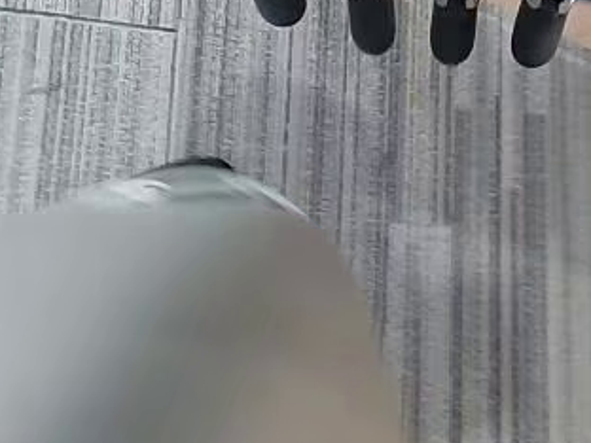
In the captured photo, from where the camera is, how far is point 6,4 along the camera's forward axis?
0.629 meters

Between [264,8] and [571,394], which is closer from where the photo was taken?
[264,8]

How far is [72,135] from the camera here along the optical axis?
0.626 meters

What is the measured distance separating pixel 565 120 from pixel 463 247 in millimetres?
210

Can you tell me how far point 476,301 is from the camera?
0.652 m

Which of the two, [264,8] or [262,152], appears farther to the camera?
[262,152]

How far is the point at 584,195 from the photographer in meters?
0.676

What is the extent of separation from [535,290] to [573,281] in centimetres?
5.2

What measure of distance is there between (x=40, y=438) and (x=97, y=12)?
0.572m

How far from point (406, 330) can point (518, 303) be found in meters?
0.138

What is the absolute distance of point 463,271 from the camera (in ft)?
2.142

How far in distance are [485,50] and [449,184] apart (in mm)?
173

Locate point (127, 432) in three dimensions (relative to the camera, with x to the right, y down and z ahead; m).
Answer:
(-0.037, 0.048, 0.150)

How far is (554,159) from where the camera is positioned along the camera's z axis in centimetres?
67.5

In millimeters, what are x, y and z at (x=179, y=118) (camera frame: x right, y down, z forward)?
(-115, -107, 637)

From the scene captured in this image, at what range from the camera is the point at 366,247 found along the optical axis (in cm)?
64.4

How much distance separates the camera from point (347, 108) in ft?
2.145

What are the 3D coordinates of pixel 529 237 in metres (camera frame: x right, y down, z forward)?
(0.274, 0.020, 0.665)

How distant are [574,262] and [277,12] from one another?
0.620 m

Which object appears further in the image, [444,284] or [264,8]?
[444,284]

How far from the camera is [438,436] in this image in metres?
0.637
